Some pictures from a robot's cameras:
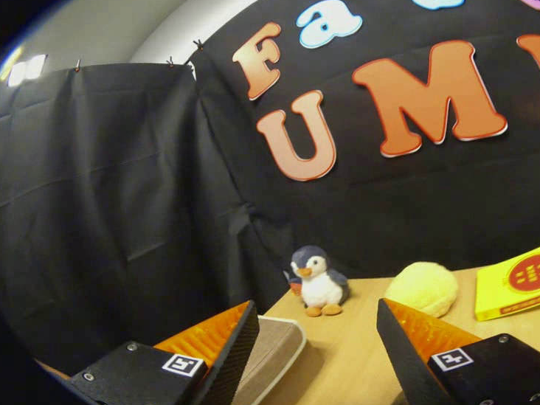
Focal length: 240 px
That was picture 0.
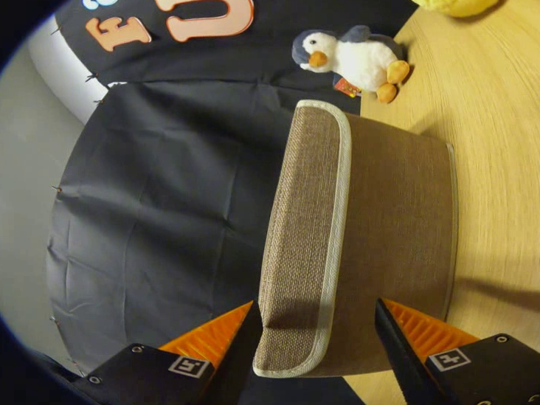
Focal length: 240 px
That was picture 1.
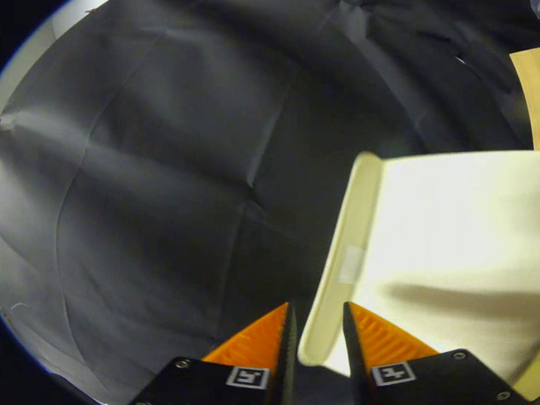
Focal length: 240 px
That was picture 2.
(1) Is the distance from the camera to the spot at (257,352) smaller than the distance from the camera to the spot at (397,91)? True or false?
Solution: true
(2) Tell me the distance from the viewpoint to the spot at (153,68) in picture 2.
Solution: around 0.416 metres
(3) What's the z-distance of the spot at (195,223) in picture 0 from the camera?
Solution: around 1.030 metres
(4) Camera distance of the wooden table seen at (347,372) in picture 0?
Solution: around 0.346 metres
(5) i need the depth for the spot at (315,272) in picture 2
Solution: around 0.463 metres
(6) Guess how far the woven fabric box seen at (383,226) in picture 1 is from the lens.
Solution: around 0.173 metres
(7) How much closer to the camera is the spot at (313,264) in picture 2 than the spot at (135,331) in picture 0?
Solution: 0.198 metres
